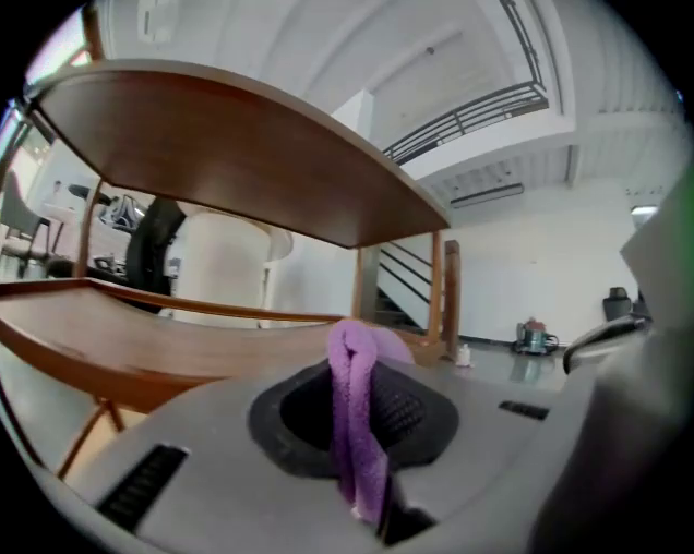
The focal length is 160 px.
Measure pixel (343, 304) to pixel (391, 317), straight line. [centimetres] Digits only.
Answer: 118
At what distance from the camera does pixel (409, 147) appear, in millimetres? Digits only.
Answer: 2324
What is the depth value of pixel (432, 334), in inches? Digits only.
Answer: 10
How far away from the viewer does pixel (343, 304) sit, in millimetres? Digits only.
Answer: 610
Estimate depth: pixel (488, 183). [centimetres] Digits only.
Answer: 180
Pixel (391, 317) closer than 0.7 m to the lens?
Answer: no
